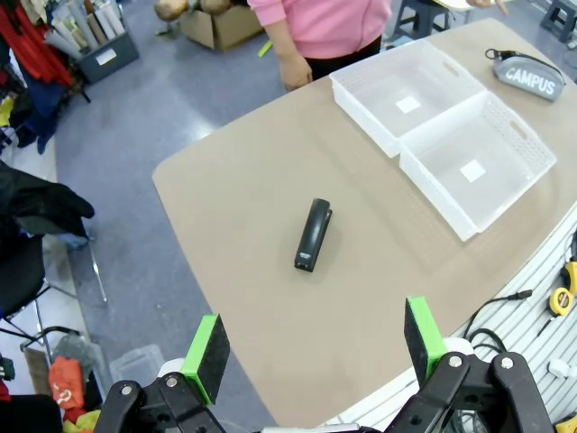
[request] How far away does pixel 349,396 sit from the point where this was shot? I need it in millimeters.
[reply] ~454 millimeters
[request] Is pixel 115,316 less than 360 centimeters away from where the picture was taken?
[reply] yep
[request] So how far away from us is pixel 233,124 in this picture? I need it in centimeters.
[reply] ~69.7 centimeters
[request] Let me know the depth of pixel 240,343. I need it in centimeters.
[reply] ~50.7 centimeters
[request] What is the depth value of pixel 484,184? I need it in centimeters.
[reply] ~57.4 centimeters
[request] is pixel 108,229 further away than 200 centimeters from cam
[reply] nope
